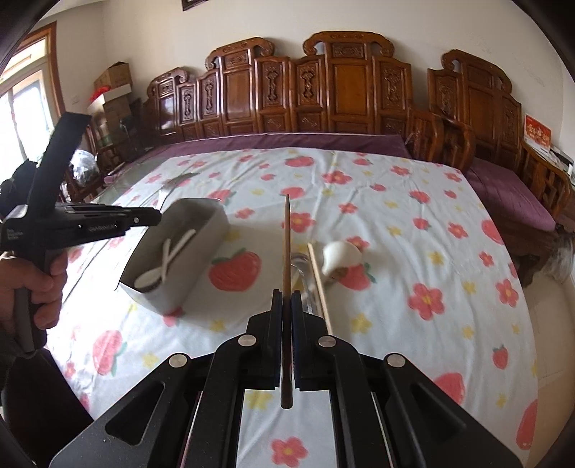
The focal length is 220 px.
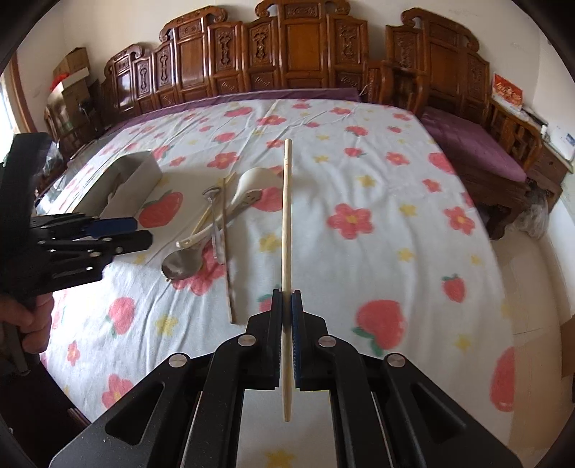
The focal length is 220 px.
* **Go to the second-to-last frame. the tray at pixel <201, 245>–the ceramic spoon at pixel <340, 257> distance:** 19.7 centimeters
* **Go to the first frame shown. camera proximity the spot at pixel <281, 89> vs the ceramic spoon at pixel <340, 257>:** The ceramic spoon at pixel <340, 257>
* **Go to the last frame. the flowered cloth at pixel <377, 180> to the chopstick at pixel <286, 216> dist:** 21.7 centimeters
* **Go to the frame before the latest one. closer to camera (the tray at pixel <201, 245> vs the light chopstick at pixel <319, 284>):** The light chopstick
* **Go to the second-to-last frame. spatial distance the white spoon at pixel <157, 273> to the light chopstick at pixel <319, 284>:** 24.9 centimeters
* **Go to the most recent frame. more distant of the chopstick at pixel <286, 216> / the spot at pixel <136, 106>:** The spot at pixel <136, 106>
